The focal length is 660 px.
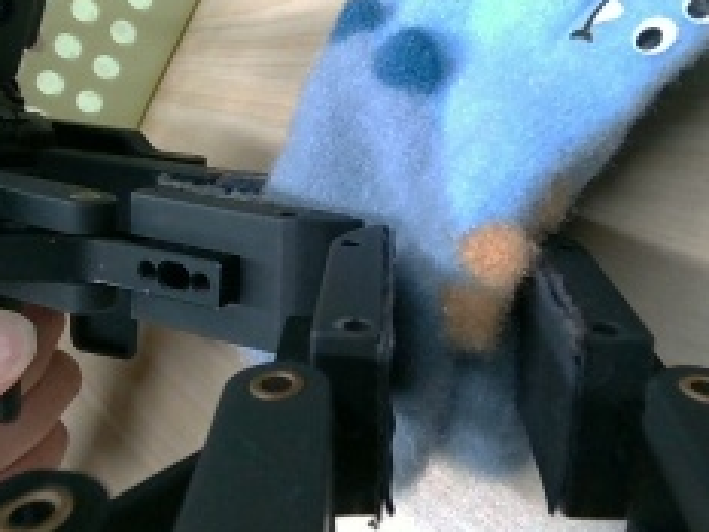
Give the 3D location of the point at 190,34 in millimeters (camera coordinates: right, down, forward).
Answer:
(-66, -94, 266)

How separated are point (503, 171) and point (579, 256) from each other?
15 millimetres

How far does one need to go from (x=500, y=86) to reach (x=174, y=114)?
0.19 metres

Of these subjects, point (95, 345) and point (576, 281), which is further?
point (95, 345)

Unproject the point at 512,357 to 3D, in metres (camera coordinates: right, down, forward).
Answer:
(0.022, 0.012, 0.091)

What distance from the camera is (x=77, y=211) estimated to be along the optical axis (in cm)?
11.2

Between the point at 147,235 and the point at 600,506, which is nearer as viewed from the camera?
the point at 600,506

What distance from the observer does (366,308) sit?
74mm

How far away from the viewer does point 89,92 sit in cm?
25.2

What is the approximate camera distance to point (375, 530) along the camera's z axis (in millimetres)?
130

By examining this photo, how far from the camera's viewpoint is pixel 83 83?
25.0 cm

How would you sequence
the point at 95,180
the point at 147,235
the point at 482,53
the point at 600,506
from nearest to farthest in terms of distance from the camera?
the point at 600,506 → the point at 482,53 → the point at 147,235 → the point at 95,180

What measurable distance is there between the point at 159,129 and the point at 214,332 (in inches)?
6.43

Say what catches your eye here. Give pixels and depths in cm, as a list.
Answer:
- sock (534, 22): 8.9 cm

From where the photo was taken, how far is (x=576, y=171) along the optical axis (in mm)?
85

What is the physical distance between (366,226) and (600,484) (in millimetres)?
48

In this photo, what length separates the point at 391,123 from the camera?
0.10 metres

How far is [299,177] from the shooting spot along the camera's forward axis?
0.12m
